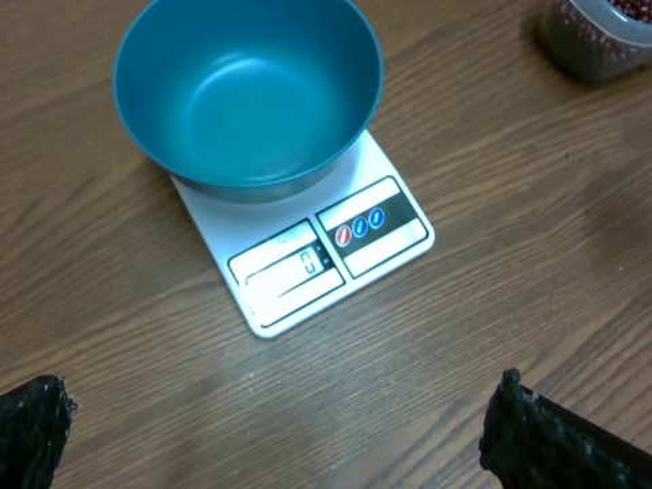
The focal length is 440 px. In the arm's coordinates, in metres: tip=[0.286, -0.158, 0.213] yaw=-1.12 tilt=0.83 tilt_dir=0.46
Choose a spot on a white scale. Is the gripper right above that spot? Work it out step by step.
White scale: pixel (304, 246)
Spot straight below the gripper: (284, 412)
Offset right in the image ≈ 0.014 m
Offset up in the image ≈ 0.112 m
Image right, in the arm's axes = (cos(yaw), sin(yaw)) = (cos(-1.12), sin(-1.12)) = (0.436, -0.900)
Image up, in the arm's axes = (-sin(yaw), cos(yaw)) = (0.900, 0.436)
Move = offset right × image right + offset up × image up = 0.014 × (0.436, -0.900) + 0.112 × (0.900, 0.436) = (0.107, 0.036) m
New position = tip + move = (0.286, -0.158) + (0.107, 0.036) = (0.393, -0.122) m
Distance to move = √(0.107² + 0.036²) = 0.113 m
Lined up (within 0.02 m)? 0.113 ≥ 0.02, so no
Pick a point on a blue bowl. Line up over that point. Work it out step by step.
Blue bowl: pixel (247, 75)
Spot straight below the gripper: (284, 412)
Offset right in the image ≈ -0.030 m
Offset up in the image ≈ 0.244 m
Image right, in the arm's axes = (cos(yaw), sin(yaw)) = (cos(-1.12), sin(-1.12)) = (0.436, -0.900)
Image up, in the arm's axes = (-sin(yaw), cos(yaw)) = (0.900, 0.436)
Move = offset right × image right + offset up × image up = -0.030 × (0.436, -0.900) + 0.244 × (0.900, 0.436) = (0.207, 0.133) m
New position = tip + move = (0.286, -0.158) + (0.207, 0.133) = (0.493, -0.025) m
Distance to move = √(0.207² + 0.133²) = 0.246 m
Already lined up (within 0.02 m)? 0.246 ≥ 0.02, so no
